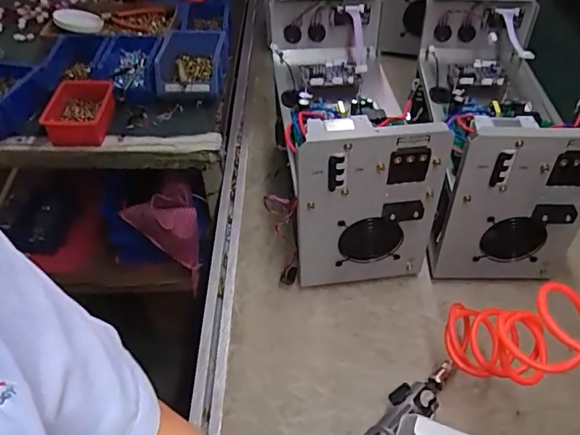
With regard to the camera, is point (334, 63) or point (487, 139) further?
point (334, 63)

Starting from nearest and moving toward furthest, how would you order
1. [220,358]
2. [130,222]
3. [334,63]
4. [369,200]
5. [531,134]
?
[531,134] < [369,200] < [220,358] < [334,63] < [130,222]

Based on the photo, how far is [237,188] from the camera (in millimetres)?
920

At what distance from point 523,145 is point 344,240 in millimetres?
252

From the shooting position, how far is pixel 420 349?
0.681 metres

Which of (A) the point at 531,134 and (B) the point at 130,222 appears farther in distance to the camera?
(B) the point at 130,222

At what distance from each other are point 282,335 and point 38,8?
111.1cm

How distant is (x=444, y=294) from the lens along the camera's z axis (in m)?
0.748

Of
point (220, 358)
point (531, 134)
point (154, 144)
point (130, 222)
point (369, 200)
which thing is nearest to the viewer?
point (531, 134)

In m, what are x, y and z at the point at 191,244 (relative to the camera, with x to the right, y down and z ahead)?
(-0.205, 0.056, 1.102)

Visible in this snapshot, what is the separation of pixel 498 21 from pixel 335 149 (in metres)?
0.451

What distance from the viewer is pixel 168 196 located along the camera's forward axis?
110.8 cm

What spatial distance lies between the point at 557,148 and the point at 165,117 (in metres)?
0.726

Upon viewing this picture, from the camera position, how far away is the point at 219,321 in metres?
0.730

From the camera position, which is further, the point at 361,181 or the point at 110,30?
the point at 110,30

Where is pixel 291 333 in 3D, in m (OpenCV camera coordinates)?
(0.003, 0.160, 0.707)

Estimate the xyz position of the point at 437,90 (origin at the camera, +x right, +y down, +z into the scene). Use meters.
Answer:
(0.235, -0.202, 0.800)

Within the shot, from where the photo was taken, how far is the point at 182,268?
117.9 centimetres

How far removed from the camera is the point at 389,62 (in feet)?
3.877

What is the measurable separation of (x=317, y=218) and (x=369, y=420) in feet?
0.835

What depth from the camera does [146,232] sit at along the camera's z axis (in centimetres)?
108.5

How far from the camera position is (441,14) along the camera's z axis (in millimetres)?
855
